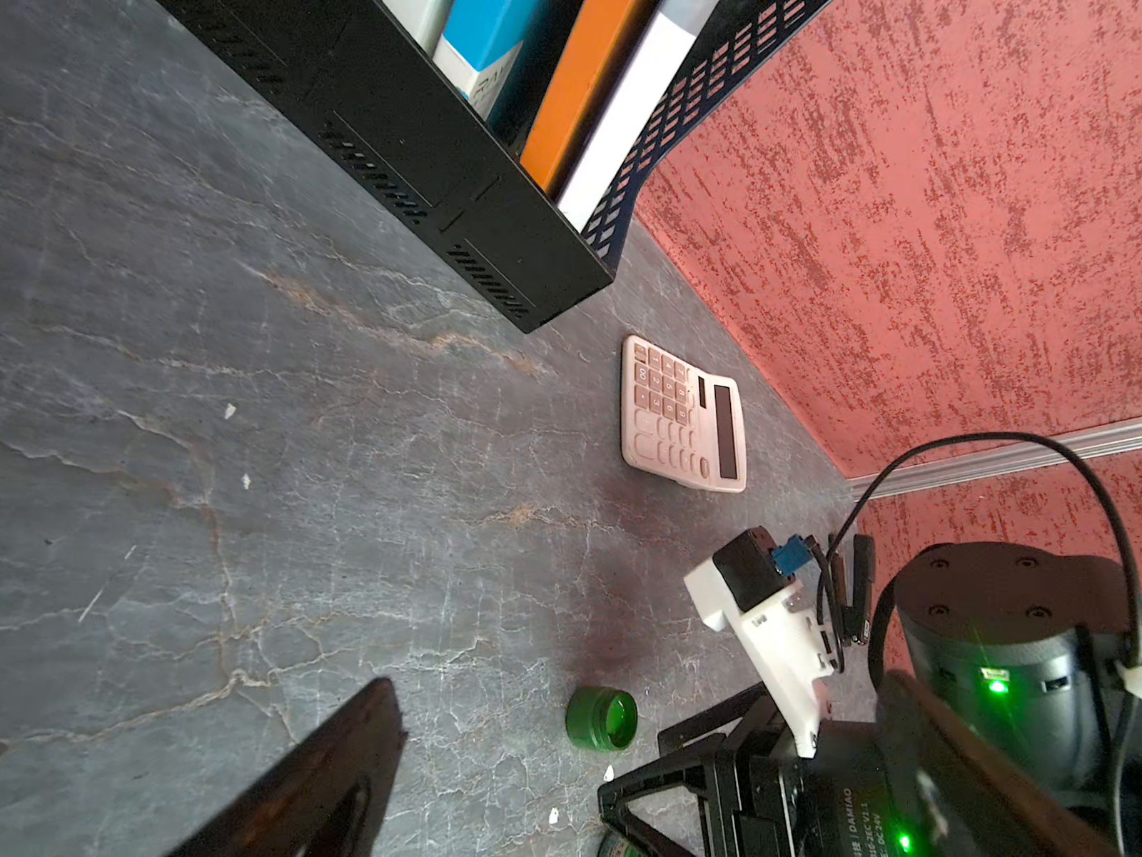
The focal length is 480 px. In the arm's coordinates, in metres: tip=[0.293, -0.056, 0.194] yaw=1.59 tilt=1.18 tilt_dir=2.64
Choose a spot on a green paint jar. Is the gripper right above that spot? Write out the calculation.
Green paint jar: at (602, 709)
Where the gripper would land: (294, 688)
Offset right in the image ≈ 0.158 m
Offset up in the image ≈ -0.012 m
Image right, in the arm's axes = (cos(yaw), sin(yaw)) = (cos(1.59), sin(1.59)) = (-0.019, 1.000)
Image up, in the arm's axes = (-sin(yaw), cos(yaw)) = (-1.000, -0.019)
Move = offset right × image right + offset up × image up = 0.158 × (-0.019, 1.000) + (-0.012) × (-1.000, -0.019) = (0.009, 0.158) m
New position = tip + move = (0.293, -0.056) + (0.009, 0.158) = (0.302, 0.102) m
Length of the move = √(0.009² + 0.158²) = 0.158 m
Lined up (within 0.02 m)? 0.158 ≥ 0.02, so no
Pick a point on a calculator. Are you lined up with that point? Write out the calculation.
Calculator: at (678, 403)
Where the gripper would land: (294, 688)
Offset right in the image ≈ 0.250 m
Offset up in the image ≈ 0.221 m
Image right, in the arm's axes = (cos(yaw), sin(yaw)) = (cos(1.59), sin(1.59)) = (-0.019, 1.000)
Image up, in the arm's axes = (-sin(yaw), cos(yaw)) = (-1.000, -0.019)
Move = offset right × image right + offset up × image up = 0.250 × (-0.019, 1.000) + 0.221 × (-1.000, -0.019) = (-0.226, 0.246) m
New position = tip + move = (0.293, -0.056) + (-0.226, 0.246) = (0.067, 0.190) m
Length of the move = √((-0.226)² + 0.246²) = 0.334 m
Lined up (within 0.02 m)? 0.334 ≥ 0.02, so no
